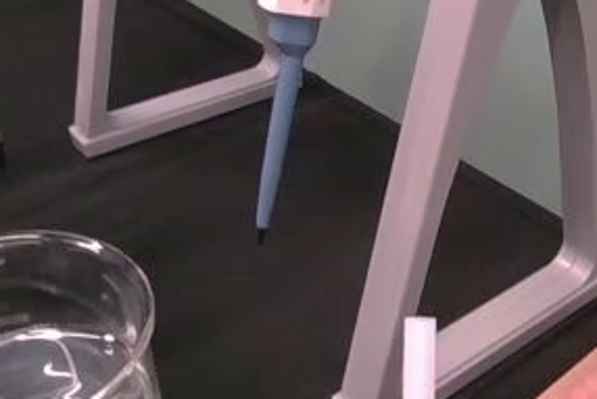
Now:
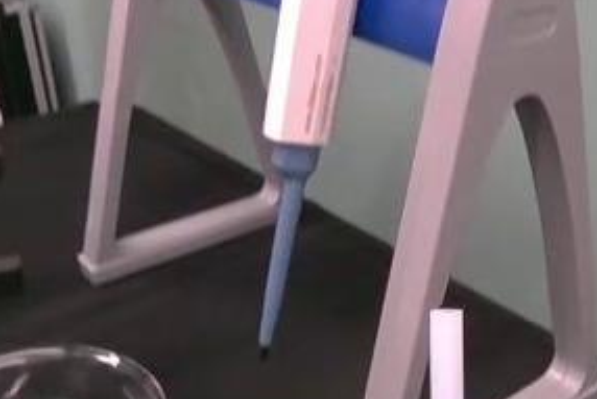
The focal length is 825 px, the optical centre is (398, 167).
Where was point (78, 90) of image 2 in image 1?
out of view
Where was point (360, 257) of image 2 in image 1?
[363, 134]
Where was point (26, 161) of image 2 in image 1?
[5, 28]
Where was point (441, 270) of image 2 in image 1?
[449, 157]
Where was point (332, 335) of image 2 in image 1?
[333, 215]
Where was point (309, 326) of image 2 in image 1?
[309, 206]
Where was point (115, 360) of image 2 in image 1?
[97, 247]
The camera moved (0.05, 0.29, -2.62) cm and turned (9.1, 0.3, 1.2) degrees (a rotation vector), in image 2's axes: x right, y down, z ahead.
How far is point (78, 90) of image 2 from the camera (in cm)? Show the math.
Same point in image 1: out of view, so can't triangulate
Depth by eye ≈ 165.7 cm
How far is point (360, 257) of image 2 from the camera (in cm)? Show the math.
Same point in image 1: (363, 134)
Lens distortion: small
With the camera's turn undone = (363, 134) rotated by (-9.1, -0.3, -1.2) degrees = (359, 266)
Shift in y = 266 - 257 = 9 px, too small to triangulate
Depth by eye ≈ 57.4 cm
